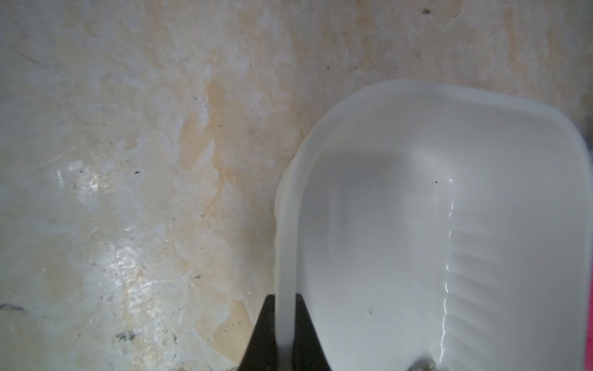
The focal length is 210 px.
Q1. Does the surface at 394,295 or the surface at 80,287 sit farther from the camera?
A1. The surface at 394,295.

Q2. Please estimate how far the surface at 385,71 lies from the surface at 338,271. Use centimeters.
A2. 13.3 centimetres.

Q3. Which is the more faraway one, the surface at 385,71 or the surface at 101,52?
A3. The surface at 385,71.

Q4. Where along the depth axis is the surface at 338,271, counting from the camera? Use centimeters.
A4. 13.5 centimetres.

Q5. depth from camera for the surface at 188,359
Use centimeters.
A5. 12.1 centimetres.

Q6. How long would a straight line from the surface at 101,52 to the surface at 140,252 be? Use centimeters.
A6. 9.8 centimetres.

Q7. What is the depth value of the surface at 140,252? Use centimeters.
A7. 11.2 centimetres.

